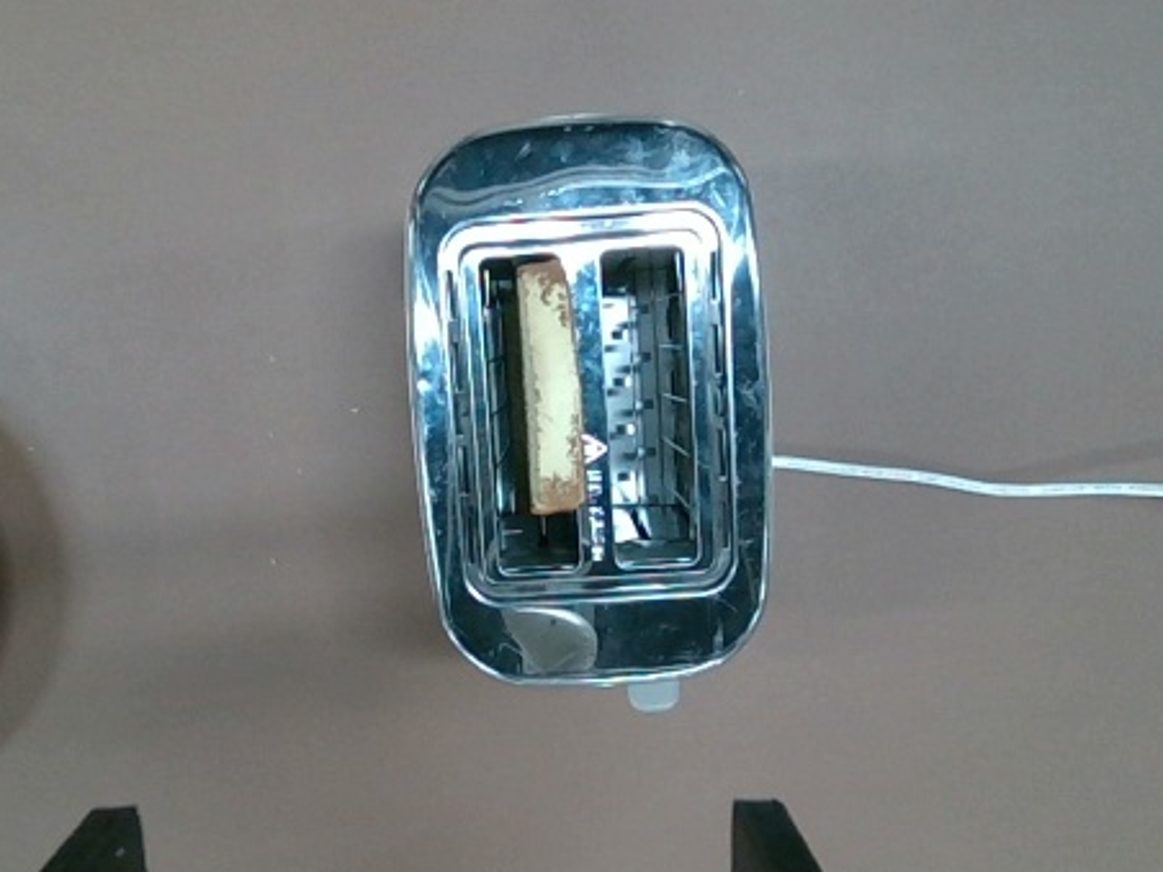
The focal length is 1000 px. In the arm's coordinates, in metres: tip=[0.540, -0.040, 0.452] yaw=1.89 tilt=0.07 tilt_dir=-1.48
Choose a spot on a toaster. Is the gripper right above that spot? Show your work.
Toaster: pixel (590, 430)
Going straight down, the gripper lands at: (519, 528)
Error right in the image ≈ 0.032 m
Error up in the image ≈ 0.044 m
Image right, in the arm's axes = (cos(yaw), sin(yaw)) = (cos(1.89), sin(1.89)) = (-0.314, 0.949)
Image up, in the arm's axes = (-sin(yaw), cos(yaw)) = (-0.949, -0.314)
Move = error right * image right + error up * image up = 0.032 * (-0.314, 0.949) + 0.044 * (-0.949, -0.314) = (-0.052, 0.017) m
New position = tip + move = (0.540, -0.040) + (-0.052, 0.017) = (0.488, -0.023) m
Distance to move = sqrt((-0.052)^2 + 0.017^2) = 0.055 m
Lined up (within 0.02 m)? 0.055 >= 0.02, so no
